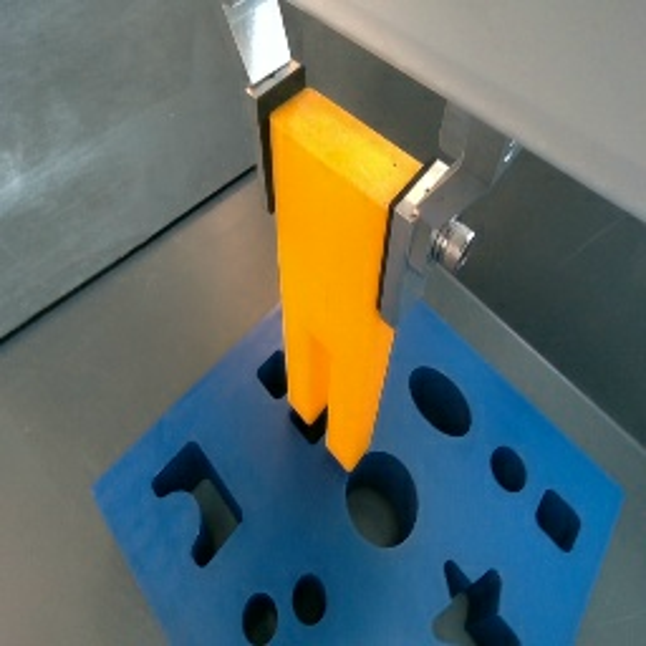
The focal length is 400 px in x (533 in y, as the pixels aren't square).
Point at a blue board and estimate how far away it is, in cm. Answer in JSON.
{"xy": [463, 490], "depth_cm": 23.3}
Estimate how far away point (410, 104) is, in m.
0.373
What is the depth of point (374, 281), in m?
0.128
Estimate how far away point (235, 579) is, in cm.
20.5
